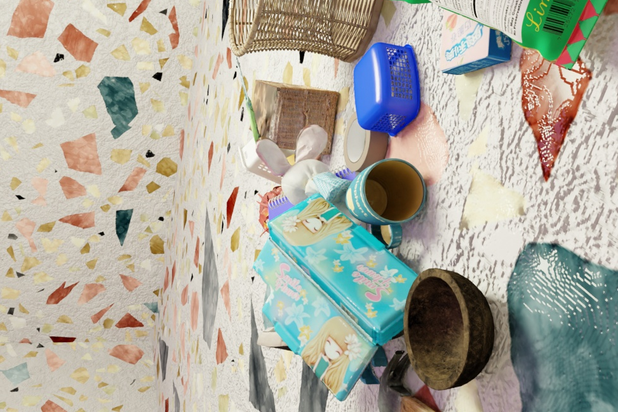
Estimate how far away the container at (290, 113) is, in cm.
109.4
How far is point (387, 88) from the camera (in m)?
0.775
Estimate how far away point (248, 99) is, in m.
0.979
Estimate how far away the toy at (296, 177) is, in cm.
90.0
